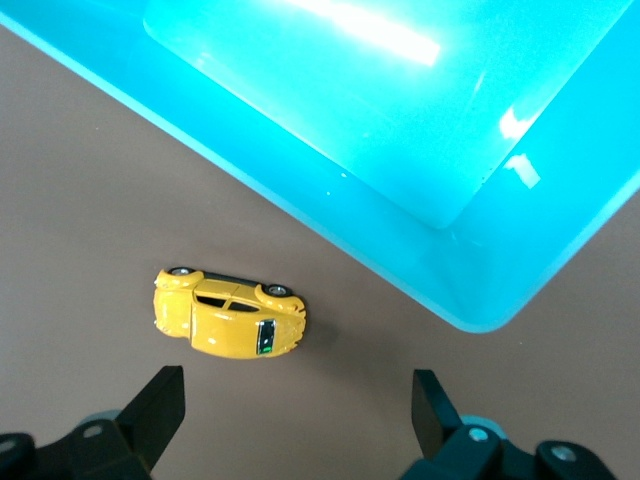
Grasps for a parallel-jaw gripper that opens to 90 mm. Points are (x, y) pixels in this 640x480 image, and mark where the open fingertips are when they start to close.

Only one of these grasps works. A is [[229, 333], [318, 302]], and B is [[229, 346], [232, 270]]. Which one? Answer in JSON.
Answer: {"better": "B", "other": "finger_hits_object"}

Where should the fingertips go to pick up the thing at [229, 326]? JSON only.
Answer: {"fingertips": [[269, 361], [275, 272]]}

